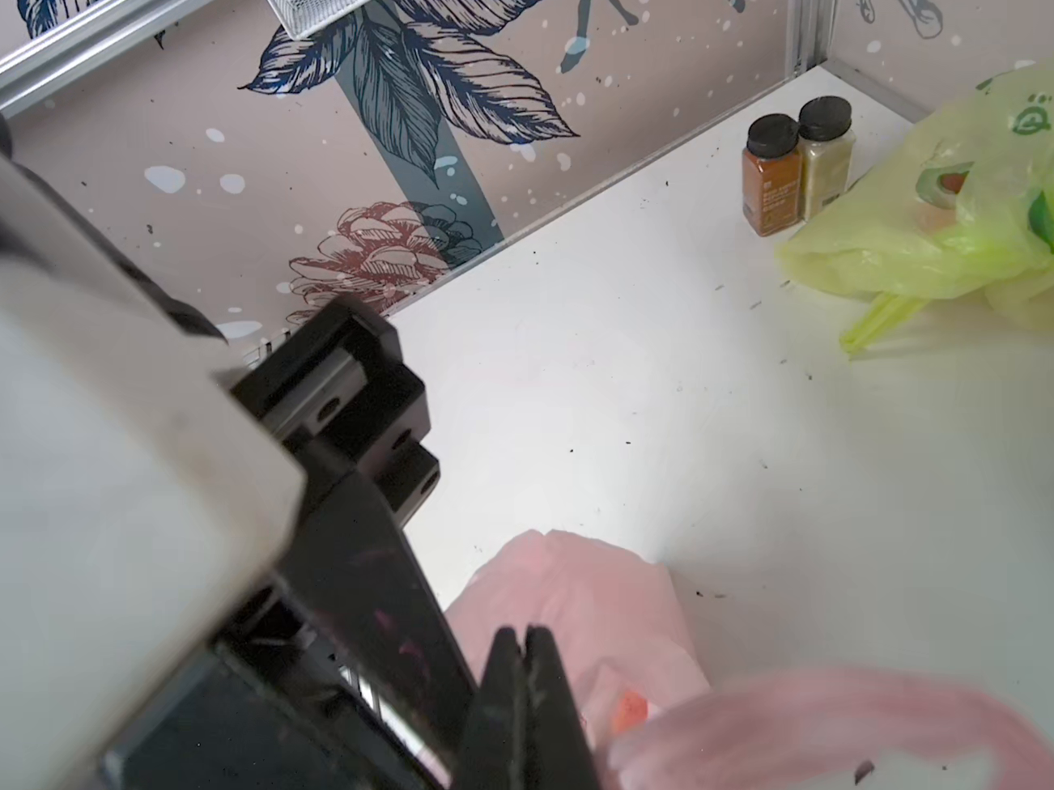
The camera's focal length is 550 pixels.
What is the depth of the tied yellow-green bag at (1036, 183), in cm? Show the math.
Physical size ≈ 15.7 cm
Edges: (1033, 67), (1042, 330)
Size in the image = √((1042 - 1033)² + (330 - 67)²) = 263 px
Depth = focal length · physical size / size in the image = 550 · 15.7 / 263 = 32.8 cm
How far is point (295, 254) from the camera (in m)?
0.674
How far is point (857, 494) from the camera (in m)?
0.419
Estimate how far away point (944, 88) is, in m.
0.584
